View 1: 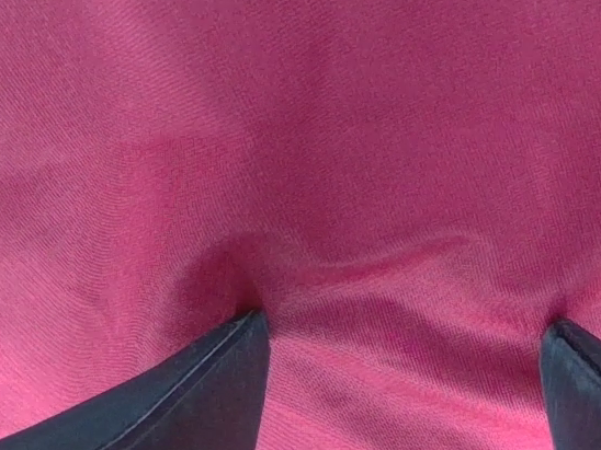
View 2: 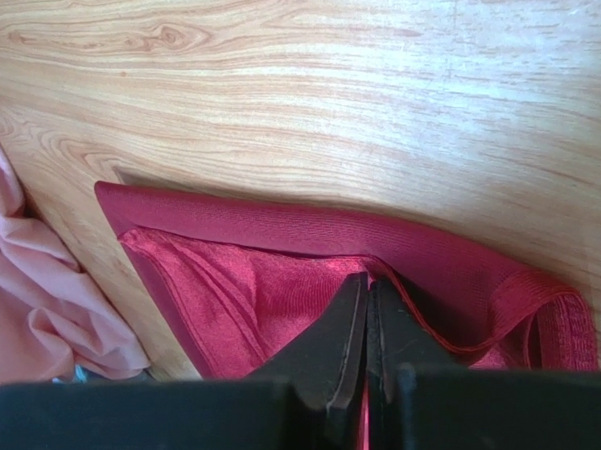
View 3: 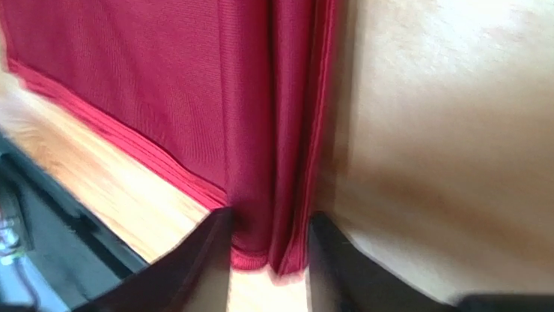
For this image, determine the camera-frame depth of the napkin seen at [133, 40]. 19.4 centimeters
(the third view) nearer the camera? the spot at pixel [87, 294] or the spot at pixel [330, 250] The spot at pixel [330, 250]
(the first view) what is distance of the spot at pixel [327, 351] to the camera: 15.2 centimeters
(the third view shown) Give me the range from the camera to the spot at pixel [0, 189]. 43.7 centimeters
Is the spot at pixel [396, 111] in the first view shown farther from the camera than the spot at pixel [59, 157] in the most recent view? No
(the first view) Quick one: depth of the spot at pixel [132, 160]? 13.9 centimeters
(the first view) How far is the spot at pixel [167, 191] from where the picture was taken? 14.1 centimeters
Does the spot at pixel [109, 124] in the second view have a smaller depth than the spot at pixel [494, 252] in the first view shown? No
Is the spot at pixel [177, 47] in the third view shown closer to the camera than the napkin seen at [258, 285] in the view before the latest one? Yes
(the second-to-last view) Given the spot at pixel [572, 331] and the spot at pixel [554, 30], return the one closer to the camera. The spot at pixel [554, 30]
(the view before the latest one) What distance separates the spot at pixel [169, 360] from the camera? 47.8 centimeters
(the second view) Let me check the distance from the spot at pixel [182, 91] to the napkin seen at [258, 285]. 7.5 centimeters
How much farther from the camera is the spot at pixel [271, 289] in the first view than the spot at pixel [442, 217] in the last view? 2.5 centimeters
